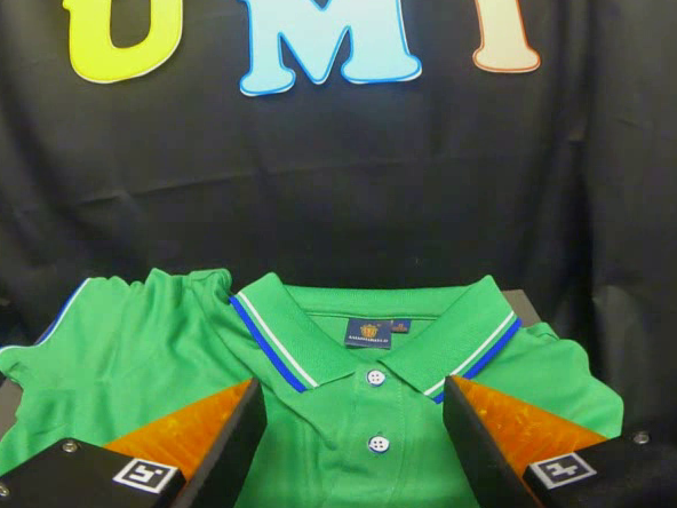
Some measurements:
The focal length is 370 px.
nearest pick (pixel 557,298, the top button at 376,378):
The top button at 376,378.
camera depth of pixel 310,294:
0.263 meters.
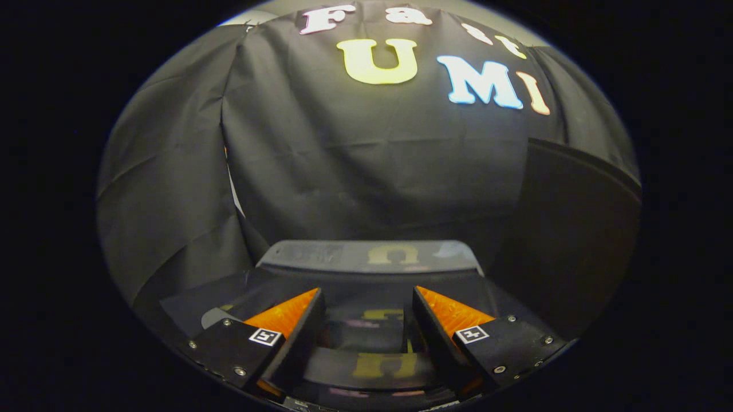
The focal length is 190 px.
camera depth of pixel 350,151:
0.609 meters.
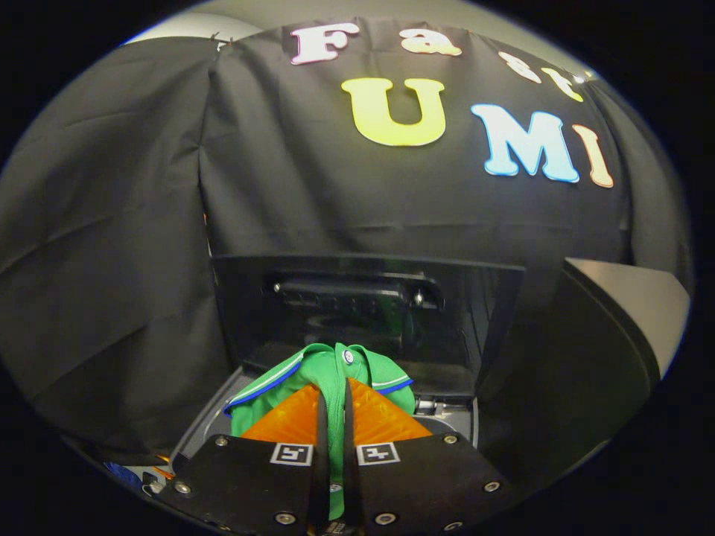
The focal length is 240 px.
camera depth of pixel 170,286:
0.533 meters.
